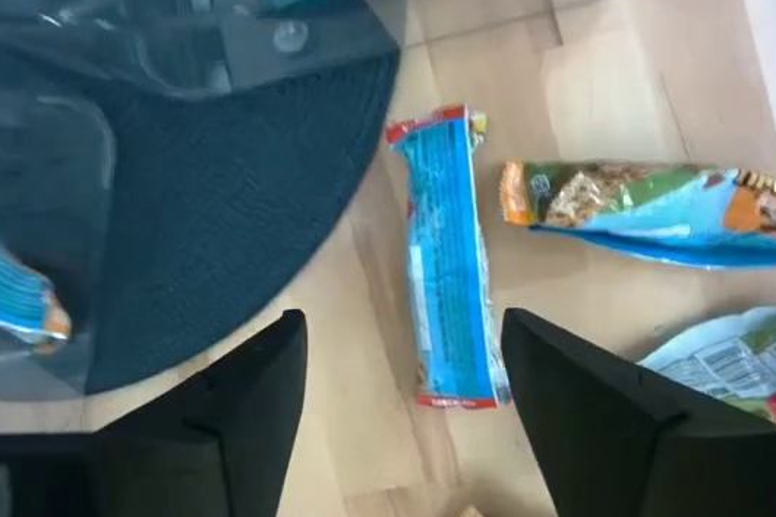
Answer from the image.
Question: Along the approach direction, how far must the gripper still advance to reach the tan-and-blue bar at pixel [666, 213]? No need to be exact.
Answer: Roughly 8 centimeters.

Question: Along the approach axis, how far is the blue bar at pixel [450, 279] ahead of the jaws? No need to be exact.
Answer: Roughly 8 centimeters ahead of the tips.

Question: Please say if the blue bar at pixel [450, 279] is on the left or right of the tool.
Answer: The answer is right.

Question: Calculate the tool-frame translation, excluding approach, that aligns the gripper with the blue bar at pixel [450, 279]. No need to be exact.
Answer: The in-plane displacement from the gripper axis to the blue bar at pixel [450, 279] amounts to 2 centimeters to the right and 2 centimeters down.

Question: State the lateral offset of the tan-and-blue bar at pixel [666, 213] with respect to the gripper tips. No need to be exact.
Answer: Roughly 10 centimeters to the right for the tan-and-blue bar at pixel [666, 213].

